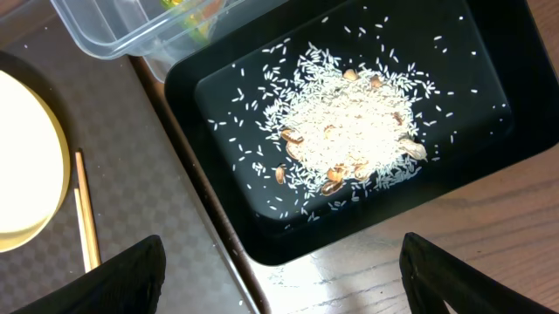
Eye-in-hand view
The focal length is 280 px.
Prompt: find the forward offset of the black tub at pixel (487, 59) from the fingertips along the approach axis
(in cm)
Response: 18.4

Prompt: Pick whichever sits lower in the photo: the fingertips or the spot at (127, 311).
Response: the spot at (127, 311)

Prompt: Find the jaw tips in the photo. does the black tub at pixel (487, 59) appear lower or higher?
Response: higher

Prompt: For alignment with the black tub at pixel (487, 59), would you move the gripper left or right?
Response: right

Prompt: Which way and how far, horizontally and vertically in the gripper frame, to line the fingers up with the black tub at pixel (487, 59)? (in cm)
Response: right: 18.1, then up: 4.6

